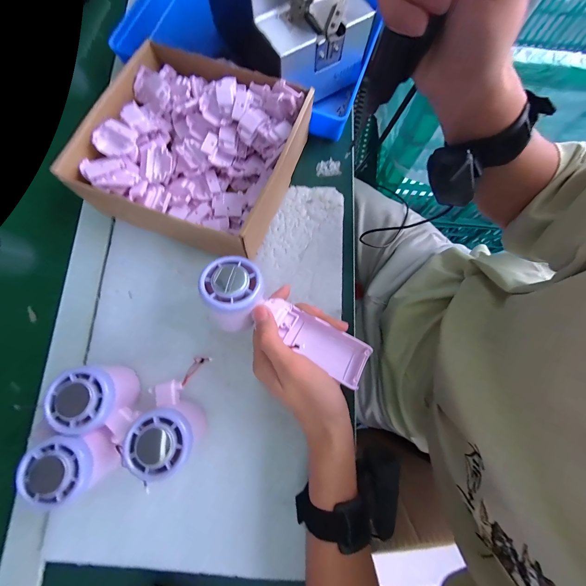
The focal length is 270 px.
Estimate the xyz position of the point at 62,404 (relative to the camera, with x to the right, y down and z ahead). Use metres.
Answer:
(-0.195, 0.095, 0.228)

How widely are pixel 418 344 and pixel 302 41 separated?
39.1 centimetres

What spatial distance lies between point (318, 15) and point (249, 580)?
55.9 cm

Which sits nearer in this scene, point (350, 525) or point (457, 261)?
point (350, 525)

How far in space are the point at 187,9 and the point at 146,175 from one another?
1.085ft

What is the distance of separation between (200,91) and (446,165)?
27.8 cm

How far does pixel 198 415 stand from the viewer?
0.275m

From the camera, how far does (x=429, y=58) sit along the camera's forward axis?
173mm

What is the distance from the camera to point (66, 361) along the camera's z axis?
0.288m

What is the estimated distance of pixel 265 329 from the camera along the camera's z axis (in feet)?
0.733

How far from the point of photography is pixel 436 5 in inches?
5.65

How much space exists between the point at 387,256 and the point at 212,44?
42.4 centimetres

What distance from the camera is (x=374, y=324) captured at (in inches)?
17.85

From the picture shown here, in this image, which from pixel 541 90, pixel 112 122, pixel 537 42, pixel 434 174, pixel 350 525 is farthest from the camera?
pixel 537 42

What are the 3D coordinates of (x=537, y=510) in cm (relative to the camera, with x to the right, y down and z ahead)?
(14.6, 13.0, 16.0)

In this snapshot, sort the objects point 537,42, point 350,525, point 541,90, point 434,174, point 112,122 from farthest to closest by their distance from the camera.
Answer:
point 537,42, point 541,90, point 112,122, point 434,174, point 350,525

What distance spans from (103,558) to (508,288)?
491 millimetres

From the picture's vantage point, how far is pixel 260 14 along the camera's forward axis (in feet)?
0.936

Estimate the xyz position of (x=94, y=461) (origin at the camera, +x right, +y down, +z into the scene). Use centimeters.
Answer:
(-17.1, 14.5, 23.2)

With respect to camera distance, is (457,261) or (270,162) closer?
(270,162)

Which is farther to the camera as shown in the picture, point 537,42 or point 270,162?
point 537,42

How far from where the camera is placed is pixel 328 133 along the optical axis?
0.344 meters

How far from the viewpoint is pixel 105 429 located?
0.243 metres
